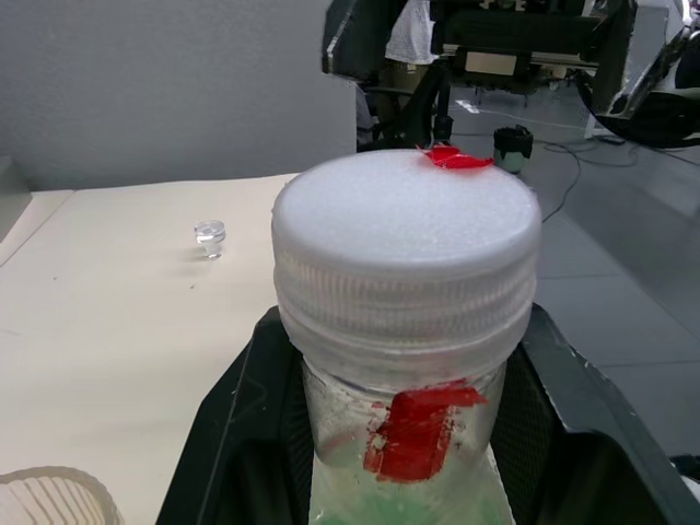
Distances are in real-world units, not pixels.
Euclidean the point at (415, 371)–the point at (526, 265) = 2.0 cm.
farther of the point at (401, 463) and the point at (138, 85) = The point at (138, 85).
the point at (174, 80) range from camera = 55.7 cm.
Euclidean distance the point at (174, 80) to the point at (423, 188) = 59.4 cm.
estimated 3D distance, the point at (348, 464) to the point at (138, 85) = 62.1 cm.
